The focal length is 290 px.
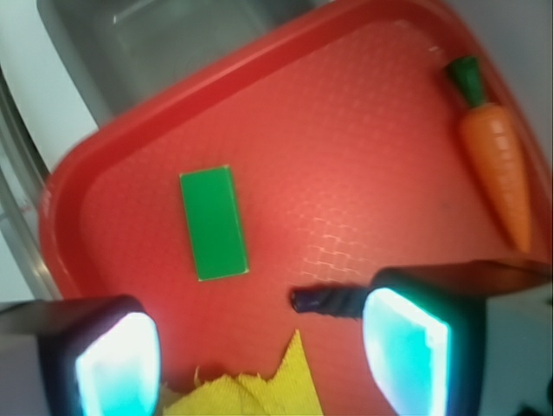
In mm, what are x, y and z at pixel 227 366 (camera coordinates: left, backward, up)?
(21, -163, -90)

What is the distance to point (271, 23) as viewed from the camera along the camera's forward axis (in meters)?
0.181

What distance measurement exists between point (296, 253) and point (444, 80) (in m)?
0.148

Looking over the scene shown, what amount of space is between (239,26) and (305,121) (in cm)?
7.8

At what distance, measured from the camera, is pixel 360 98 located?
0.575ft

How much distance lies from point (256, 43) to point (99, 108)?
0.106 metres

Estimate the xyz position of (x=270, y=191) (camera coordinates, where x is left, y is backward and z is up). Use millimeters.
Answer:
(-4, -170, 12)

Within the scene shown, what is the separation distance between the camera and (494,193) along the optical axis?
16.3cm

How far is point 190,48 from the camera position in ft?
0.589

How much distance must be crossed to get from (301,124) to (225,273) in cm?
9.9

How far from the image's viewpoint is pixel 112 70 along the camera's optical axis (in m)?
0.177

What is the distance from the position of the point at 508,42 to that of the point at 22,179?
0.347 m

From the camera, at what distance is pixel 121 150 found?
165 millimetres

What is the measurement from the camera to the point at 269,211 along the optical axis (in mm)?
170

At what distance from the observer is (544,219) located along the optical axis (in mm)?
173

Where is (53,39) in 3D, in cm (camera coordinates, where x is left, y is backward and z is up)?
(14.2, -17.6, 11.7)

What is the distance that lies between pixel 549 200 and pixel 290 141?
0.177 meters

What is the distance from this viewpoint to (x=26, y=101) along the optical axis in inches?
6.82
